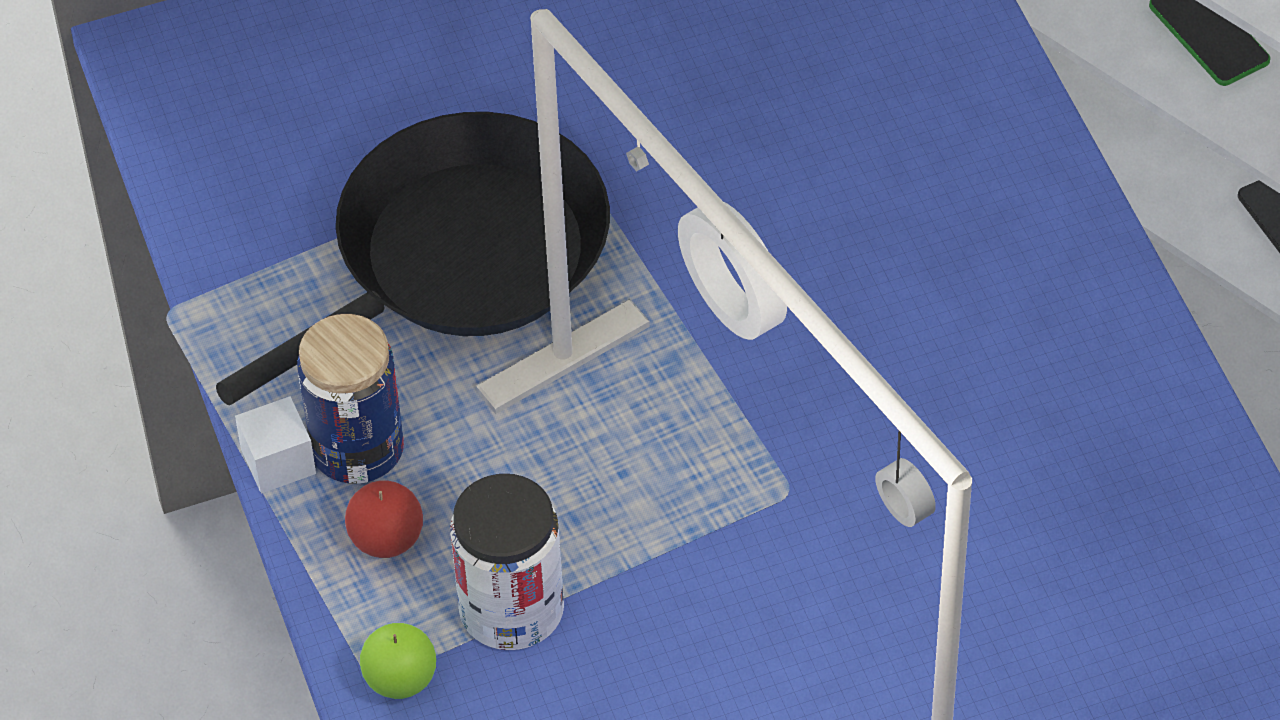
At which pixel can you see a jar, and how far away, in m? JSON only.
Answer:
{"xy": [350, 398], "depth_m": 3.232}

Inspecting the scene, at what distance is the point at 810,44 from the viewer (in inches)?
142.22

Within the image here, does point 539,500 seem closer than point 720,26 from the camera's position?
Yes

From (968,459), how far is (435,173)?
557mm

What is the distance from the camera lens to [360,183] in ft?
11.422

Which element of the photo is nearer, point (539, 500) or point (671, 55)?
point (539, 500)

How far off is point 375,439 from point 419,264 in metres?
0.236

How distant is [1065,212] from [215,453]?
3.742 feet

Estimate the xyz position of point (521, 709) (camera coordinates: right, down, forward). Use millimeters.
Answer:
(-96, 283, 3202)

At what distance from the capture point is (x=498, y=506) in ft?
10.326

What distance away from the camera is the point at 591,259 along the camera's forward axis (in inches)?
134.83

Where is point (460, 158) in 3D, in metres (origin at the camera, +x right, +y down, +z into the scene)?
(-0.160, -0.180, 3.529)

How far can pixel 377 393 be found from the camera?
10.634ft

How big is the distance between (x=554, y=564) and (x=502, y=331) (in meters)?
0.315

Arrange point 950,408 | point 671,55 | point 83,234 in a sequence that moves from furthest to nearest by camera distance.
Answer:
point 83,234, point 671,55, point 950,408

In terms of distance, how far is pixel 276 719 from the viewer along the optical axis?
13.560 ft

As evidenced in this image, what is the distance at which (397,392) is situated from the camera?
3.291 m

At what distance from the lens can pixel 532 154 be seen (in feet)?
11.535
